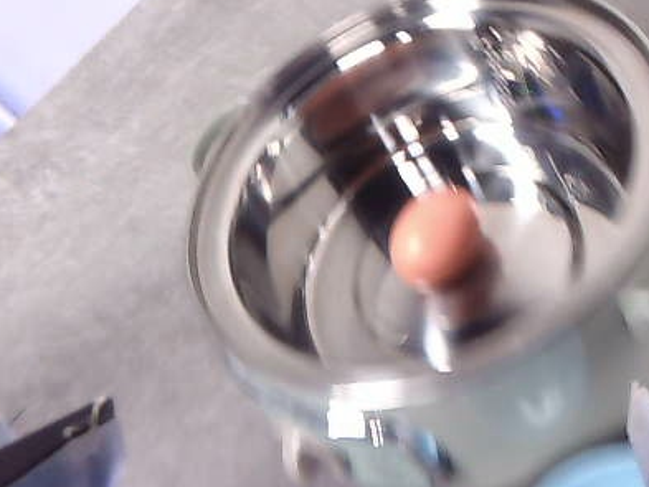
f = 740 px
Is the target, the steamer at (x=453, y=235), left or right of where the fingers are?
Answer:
Right.
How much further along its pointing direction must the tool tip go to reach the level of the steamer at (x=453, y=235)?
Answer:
Roughly 247 millimetres.
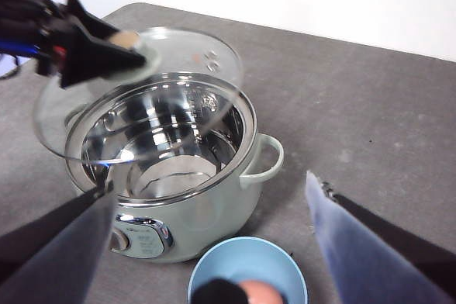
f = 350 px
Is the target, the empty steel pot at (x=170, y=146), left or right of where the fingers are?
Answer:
Left.
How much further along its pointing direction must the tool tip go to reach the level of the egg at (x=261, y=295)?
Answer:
Roughly 161 millimetres.
